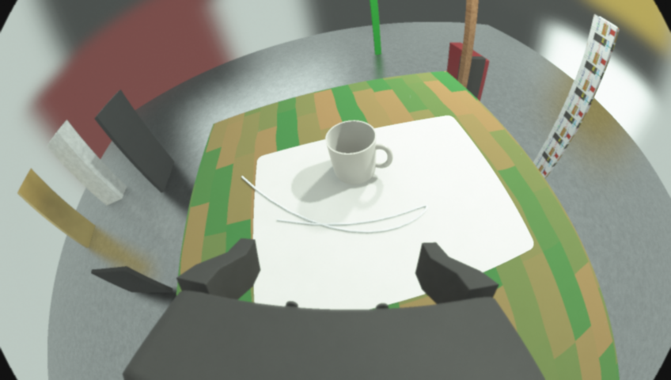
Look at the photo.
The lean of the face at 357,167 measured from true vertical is 2°.
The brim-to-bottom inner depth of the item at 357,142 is 7.0 centimeters.
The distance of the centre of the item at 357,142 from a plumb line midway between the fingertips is 22.2 centimeters.
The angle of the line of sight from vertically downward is 37°.
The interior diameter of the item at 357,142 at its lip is 7.4 centimeters.
